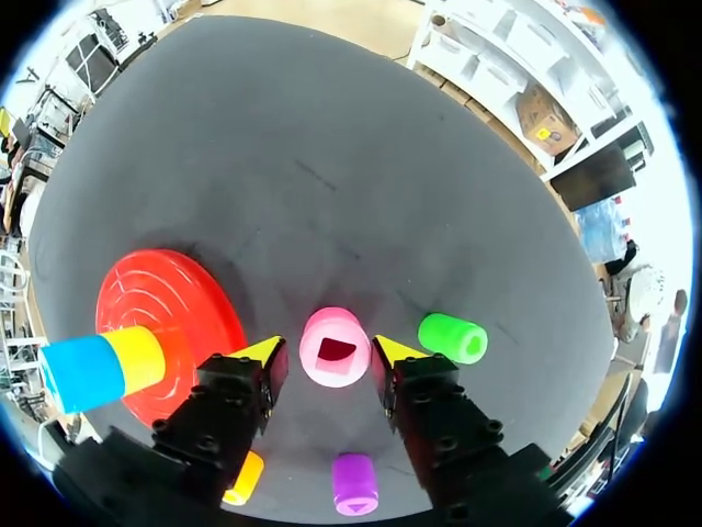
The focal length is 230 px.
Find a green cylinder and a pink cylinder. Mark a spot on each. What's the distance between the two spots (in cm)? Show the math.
Green cylinder: at (452, 339), depth ≈ 11.4 cm
Pink cylinder: at (332, 346), depth ≈ 10.4 cm
Gap in the image plane ≈ 6.8 cm
Depth gap = 11.4 − 10.4 = 1.0 cm
Distance = √(gap in the image plane² + depth gap²) = √(6.8² + 1.0²) = 6.9 cm
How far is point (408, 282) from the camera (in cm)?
16.2
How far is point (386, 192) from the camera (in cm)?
17.0
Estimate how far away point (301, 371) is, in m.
0.151
